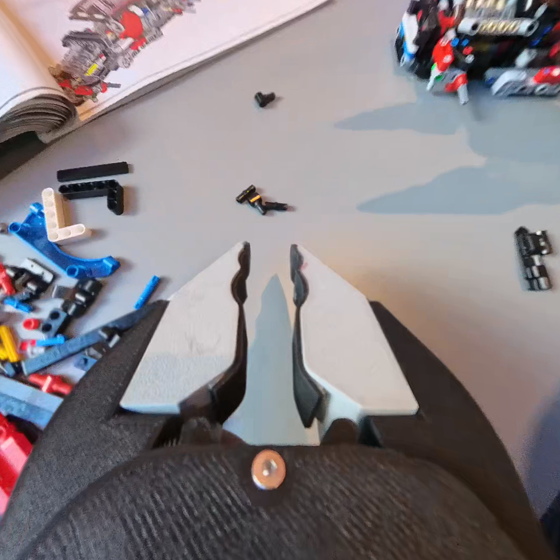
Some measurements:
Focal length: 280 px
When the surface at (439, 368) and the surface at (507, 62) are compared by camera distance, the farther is the surface at (507, 62).
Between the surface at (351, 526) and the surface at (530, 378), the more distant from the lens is the surface at (530, 378).
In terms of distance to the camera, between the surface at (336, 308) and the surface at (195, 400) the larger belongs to the surface at (336, 308).
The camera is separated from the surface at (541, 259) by 20 centimeters.
